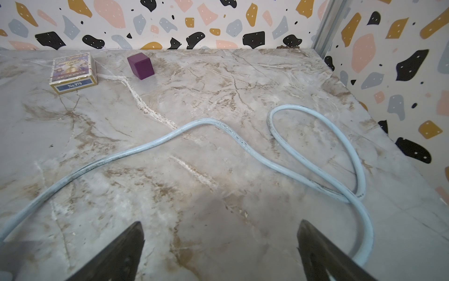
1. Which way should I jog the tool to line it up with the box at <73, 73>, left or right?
left
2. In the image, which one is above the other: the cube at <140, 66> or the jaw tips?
the cube at <140, 66>
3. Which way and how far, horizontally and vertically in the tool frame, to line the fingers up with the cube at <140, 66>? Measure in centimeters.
14 cm left and 7 cm up
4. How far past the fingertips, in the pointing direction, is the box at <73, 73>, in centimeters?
about 22 cm
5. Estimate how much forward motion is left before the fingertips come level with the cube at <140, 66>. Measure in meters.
about 0.24 m
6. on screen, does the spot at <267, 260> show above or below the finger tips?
below
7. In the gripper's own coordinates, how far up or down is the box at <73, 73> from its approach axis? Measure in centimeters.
6 cm up
